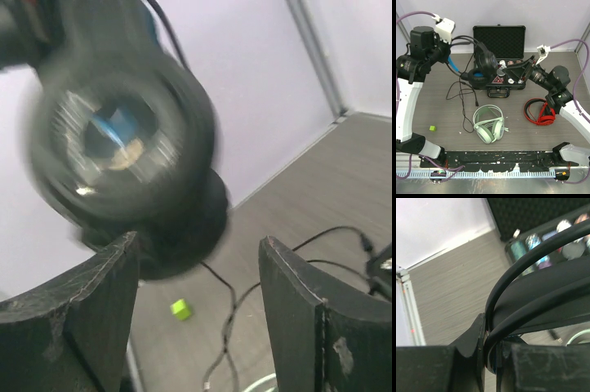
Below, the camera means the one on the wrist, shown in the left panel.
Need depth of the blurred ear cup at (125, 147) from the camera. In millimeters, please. 168 mm
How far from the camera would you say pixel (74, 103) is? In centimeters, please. 16.7 cm
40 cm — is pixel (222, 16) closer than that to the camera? no
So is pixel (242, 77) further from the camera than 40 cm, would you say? yes
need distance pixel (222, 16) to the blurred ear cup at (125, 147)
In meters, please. 0.683 m
